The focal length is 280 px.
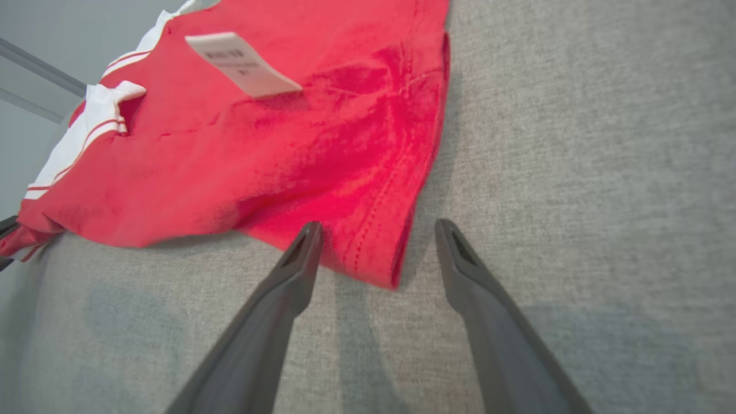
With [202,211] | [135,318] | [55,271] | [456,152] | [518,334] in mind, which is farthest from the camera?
[55,271]

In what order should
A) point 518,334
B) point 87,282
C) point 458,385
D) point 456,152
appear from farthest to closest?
point 87,282 > point 456,152 > point 458,385 > point 518,334

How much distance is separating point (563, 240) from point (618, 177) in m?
0.025

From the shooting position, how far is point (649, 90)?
0.087 meters

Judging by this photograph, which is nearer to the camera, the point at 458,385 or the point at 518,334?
the point at 518,334

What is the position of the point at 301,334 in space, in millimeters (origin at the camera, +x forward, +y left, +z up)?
(113, 27, -51)

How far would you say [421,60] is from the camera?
0.378 ft

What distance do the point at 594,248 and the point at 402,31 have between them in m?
0.117

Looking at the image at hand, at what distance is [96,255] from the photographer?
20.5cm

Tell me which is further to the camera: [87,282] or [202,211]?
[87,282]

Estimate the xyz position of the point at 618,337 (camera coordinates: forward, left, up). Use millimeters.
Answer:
(74, -67, -35)

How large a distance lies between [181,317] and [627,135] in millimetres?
204

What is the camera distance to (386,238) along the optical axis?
0.100 metres

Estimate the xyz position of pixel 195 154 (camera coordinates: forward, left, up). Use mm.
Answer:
(170, 104, 31)

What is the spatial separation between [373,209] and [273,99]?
0.081 m

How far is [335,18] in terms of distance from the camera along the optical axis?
0.159m

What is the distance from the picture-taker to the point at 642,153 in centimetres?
8.3

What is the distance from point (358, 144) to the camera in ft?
0.380

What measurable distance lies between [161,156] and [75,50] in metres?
0.928

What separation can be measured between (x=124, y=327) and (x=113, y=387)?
35mm

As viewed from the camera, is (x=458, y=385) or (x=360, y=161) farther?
(x=360, y=161)

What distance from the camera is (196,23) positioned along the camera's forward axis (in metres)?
0.248

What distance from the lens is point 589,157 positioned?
88mm
